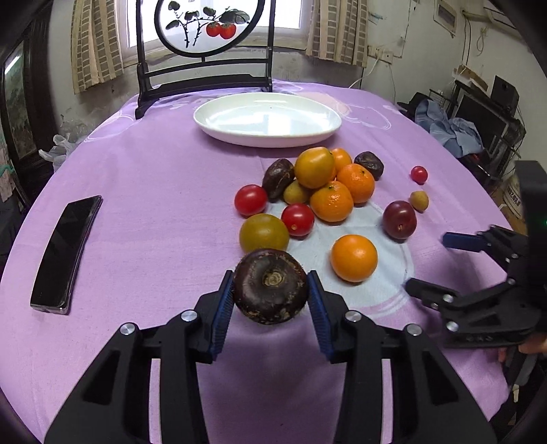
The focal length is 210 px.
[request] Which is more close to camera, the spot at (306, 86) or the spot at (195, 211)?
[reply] the spot at (195, 211)
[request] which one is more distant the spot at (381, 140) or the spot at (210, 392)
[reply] the spot at (381, 140)
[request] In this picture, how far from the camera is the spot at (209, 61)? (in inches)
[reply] approximately 15.7 in
